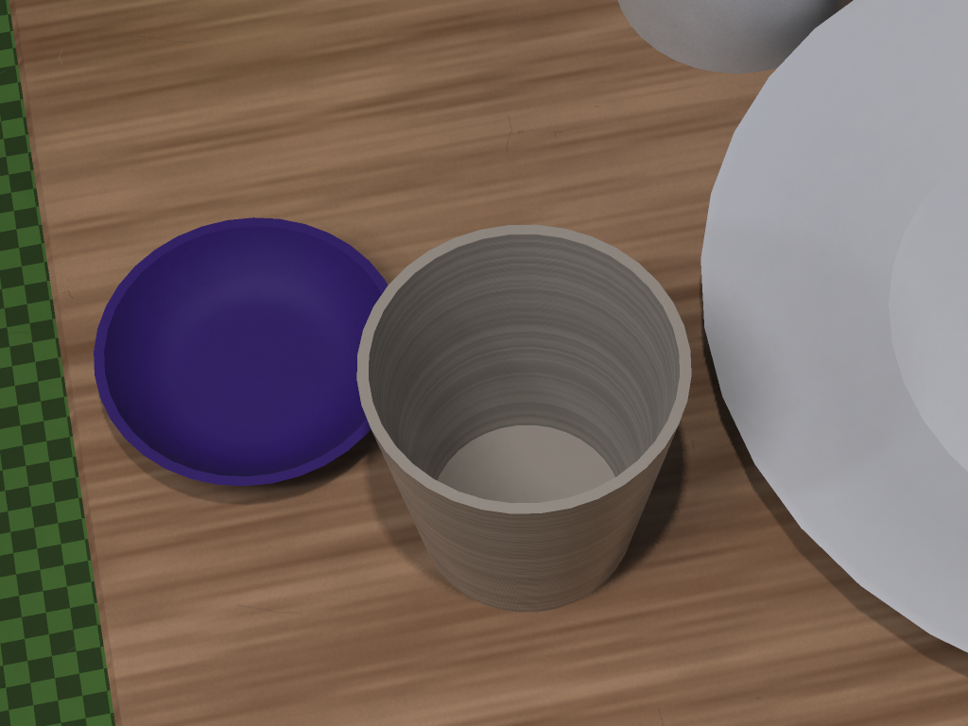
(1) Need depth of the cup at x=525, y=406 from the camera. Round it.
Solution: 80 cm
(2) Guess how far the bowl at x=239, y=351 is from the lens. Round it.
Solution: 82 cm
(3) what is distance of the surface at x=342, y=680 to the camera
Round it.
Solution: 77 cm
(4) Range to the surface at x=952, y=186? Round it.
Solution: 85 cm
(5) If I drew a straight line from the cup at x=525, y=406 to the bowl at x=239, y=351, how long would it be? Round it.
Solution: 9 cm
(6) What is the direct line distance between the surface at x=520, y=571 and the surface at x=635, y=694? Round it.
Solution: 5 cm
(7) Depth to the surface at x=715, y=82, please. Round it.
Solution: 87 cm
